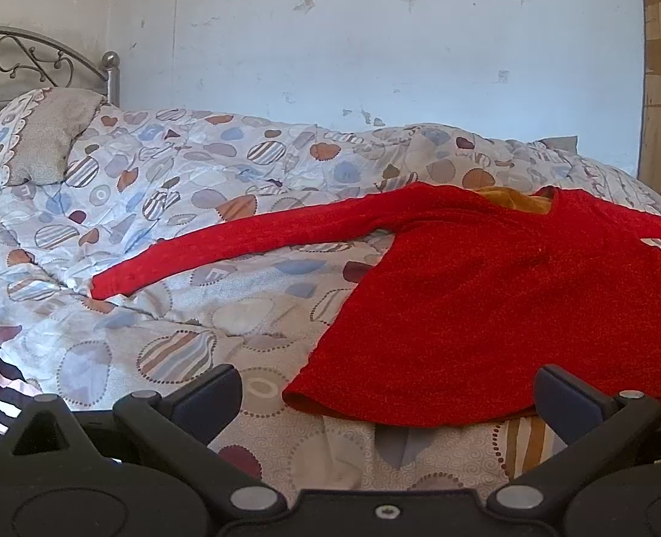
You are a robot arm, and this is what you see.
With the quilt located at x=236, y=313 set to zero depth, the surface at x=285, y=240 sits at 13 cm.
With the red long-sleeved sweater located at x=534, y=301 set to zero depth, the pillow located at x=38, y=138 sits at 42 cm.
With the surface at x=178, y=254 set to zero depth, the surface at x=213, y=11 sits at 106 cm.
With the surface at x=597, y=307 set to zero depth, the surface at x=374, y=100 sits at 127 cm.
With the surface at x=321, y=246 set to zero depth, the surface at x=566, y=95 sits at 90 cm.
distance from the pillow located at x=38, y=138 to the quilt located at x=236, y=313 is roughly 72 cm
